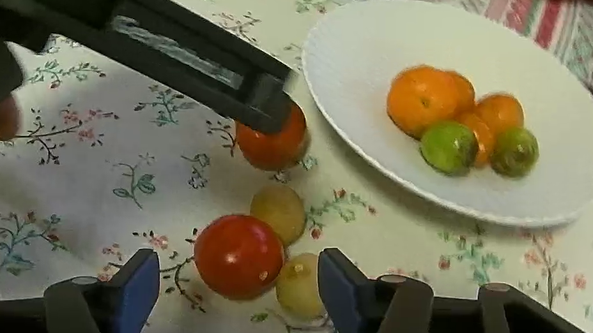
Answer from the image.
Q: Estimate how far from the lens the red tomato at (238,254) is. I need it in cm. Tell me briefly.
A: In camera coordinates, the red tomato at (238,254) has a depth of 19.5 cm.
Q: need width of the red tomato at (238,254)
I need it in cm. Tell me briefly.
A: To grasp the red tomato at (238,254), the gripper must open about 3.6 cm.
